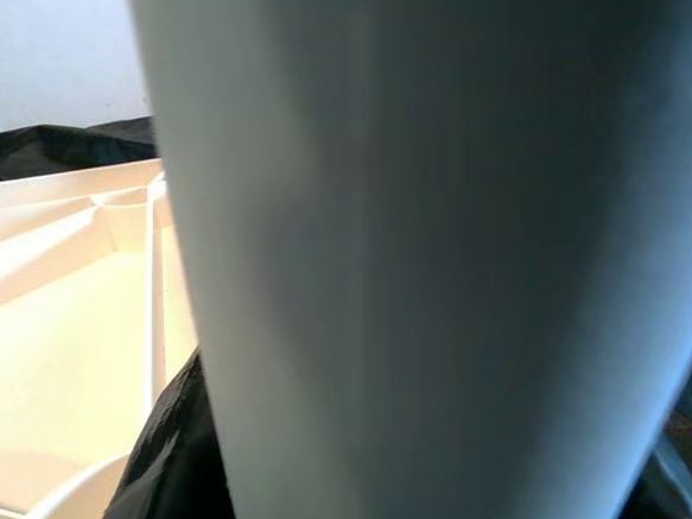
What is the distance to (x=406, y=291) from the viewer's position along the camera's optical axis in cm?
4.2

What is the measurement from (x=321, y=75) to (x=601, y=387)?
3.9 cm

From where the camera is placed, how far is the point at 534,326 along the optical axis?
0.04 metres

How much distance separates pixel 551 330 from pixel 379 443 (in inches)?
0.79

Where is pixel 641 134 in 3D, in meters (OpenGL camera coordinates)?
(0.023, 0.010, -0.037)

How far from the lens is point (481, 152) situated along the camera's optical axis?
0.04 m

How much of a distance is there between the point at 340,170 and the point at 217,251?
17mm

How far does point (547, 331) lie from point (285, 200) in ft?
0.09

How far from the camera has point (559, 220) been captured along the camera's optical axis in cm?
3.9

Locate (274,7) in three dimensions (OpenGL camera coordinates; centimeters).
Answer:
(-0.6, 2.0, -3.7)

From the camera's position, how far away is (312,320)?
45mm

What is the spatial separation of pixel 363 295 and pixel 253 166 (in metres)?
0.01

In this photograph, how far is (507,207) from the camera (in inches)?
1.50

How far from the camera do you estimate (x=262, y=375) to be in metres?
0.05

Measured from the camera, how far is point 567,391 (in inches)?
1.79

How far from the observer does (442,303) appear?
0.137ft

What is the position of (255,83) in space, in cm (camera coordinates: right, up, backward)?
(-0.8, 1.5, -4.1)
